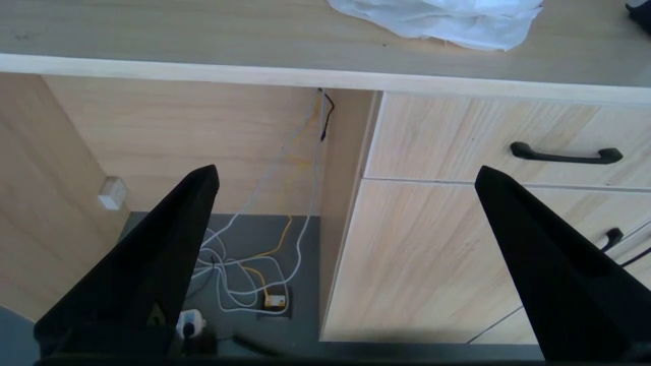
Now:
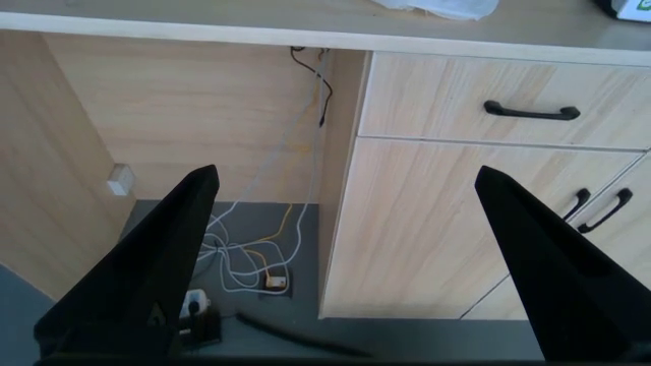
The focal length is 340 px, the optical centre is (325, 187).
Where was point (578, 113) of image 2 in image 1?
[619, 156]
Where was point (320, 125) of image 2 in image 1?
[322, 140]
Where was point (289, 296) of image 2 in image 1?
[288, 316]
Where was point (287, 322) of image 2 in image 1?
[286, 345]
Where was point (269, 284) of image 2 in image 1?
[267, 303]
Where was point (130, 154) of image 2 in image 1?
[122, 166]
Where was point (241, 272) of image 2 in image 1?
[239, 292]
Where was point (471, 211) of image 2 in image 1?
[487, 249]
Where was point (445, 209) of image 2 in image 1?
[458, 247]
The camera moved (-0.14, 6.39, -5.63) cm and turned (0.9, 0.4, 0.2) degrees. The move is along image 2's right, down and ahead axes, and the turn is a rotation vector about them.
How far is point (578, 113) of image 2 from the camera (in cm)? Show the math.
In image 1: (619, 156)
Lens distortion: small
With the camera's turn undone = (619, 156) rotated by (-0.9, -0.4, -0.2) degrees = (614, 161)
Shift in y = 161 - 113 = 48 px
Pixels from centre = 161 - 187 = -26 px
Depth = (focal length × move down - pixels from centre × move ahead) / shift = (340 × 6.39 - (-26) × (-5.63)) / 48 = (2172.6 - 146.38) / 48 = 2026.22 / 48 = 42.2 cm
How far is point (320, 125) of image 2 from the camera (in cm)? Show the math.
In image 1: (322, 140)
Lens distortion: small
With the camera's turn undone = (322, 140) rotated by (-0.9, -0.4, -0.2) degrees = (319, 145)
Shift in y = 145 - 125 = 20 px
Pixels from centre = 145 - 187 = -42 px
Depth = (focal length × move down - pixels from centre × move ahead) / shift = (340 × 6.39 - (-42) × (-5.63)) / 20 = (2172.6 - 236.46) / 20 = 1936.14 / 20 = 96.8 cm
